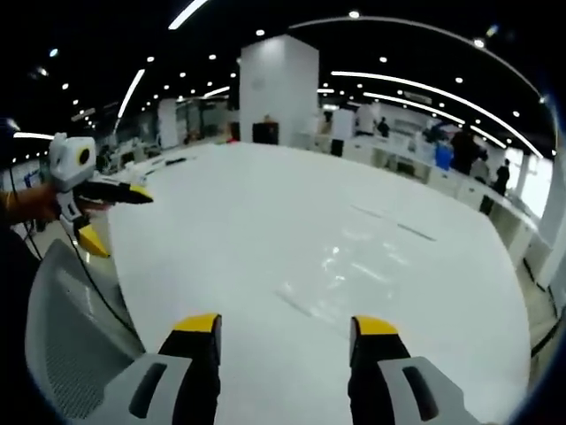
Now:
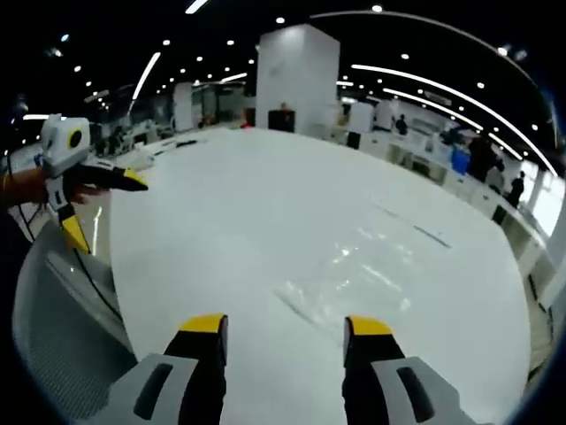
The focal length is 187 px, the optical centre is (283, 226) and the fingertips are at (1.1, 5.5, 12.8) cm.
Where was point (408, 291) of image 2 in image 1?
[399, 285]
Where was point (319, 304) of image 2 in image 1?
[318, 299]
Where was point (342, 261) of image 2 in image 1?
[333, 262]
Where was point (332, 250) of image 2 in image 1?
[325, 253]
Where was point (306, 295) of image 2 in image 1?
[303, 293]
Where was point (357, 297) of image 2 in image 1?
[351, 292]
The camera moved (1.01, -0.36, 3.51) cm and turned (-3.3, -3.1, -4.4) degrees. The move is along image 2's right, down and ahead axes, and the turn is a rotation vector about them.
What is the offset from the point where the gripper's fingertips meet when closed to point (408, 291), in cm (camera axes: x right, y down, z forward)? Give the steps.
In image 1: (399, 285)
Lens distortion: too large to triangulate
Estimated depth ~ 24.3 cm
Right of the camera ~ 20.3 cm
Down from the camera ~ 10.7 cm
Offset = (right, down, depth) - fingertips = (20.3, 10.7, 24.3) - (1.1, 5.5, 12.8) = (19.2, 5.2, 11.5) cm
Between the fingers? no
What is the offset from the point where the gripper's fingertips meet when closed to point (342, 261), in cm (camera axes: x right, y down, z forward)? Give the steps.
In image 1: (333, 262)
Lens distortion: small
With the camera's turn undone = (333, 262) rotated by (3.3, 3.1, 4.4) degrees = (341, 256)
Shift in y = 256 - 261 = -5 px, too small to triangulate
Estimated depth ~ 29.6 cm
Right of the camera ~ 9.8 cm
Down from the camera ~ 5.8 cm
Offset = (right, down, depth) - fingertips = (9.8, 5.8, 29.6) - (1.1, 5.5, 12.8) = (8.7, 0.3, 16.8) cm
Between the fingers? no
